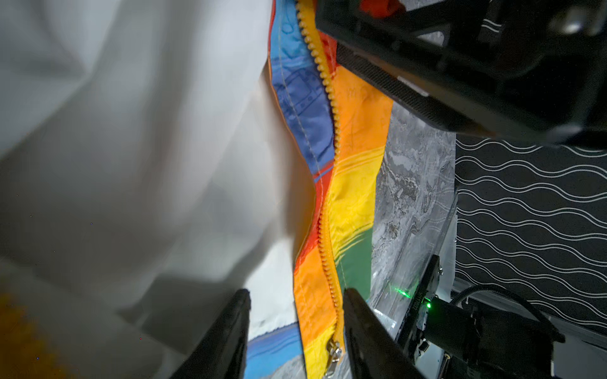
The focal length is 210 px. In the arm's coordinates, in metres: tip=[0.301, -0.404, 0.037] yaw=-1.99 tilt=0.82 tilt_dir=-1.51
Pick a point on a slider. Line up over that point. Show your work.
Slider: pixel (334, 356)
Where the gripper would land: (263, 277)
Gap right in the image: about 0.065 m
Gap up in the image: about -0.088 m
Image right, in the arm's axes = (cos(yaw), sin(yaw)) = (cos(-1.99), sin(-1.99)) = (-0.407, -0.913)
Image up, in the arm's axes = (-sin(yaw), cos(yaw)) = (0.913, -0.407)
Move = gap right * image right + gap up * image up = 0.065 * (-0.407, -0.913) + (-0.088) * (0.913, -0.407) = (-0.107, -0.024) m
Target = tip + move = (0.301, -0.404) + (-0.107, -0.024) = (0.194, -0.428) m
Distance to move = sqrt((-0.107)^2 + (-0.024)^2) = 0.110 m
Already lined up (within 0.02 m)? 0.110 >= 0.02, so no
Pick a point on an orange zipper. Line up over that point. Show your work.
Orange zipper: pixel (328, 98)
Where the gripper would land: (263, 277)
Gap right in the image: about 0.035 m
Gap up in the image: about 0.089 m
Image right, in the arm's axes = (cos(yaw), sin(yaw)) = (cos(-1.99), sin(-1.99)) = (-0.407, -0.913)
Image up, in the arm's axes = (-sin(yaw), cos(yaw)) = (0.913, -0.407)
Move = gap right * image right + gap up * image up = 0.035 * (-0.407, -0.913) + 0.089 * (0.913, -0.407) = (0.067, -0.068) m
Target = tip + move = (0.301, -0.404) + (0.067, -0.068) = (0.368, -0.472) m
Distance to move = sqrt(0.067^2 + (-0.068)^2) = 0.095 m
Already lined up (within 0.02 m)? 0.095 >= 0.02, so no
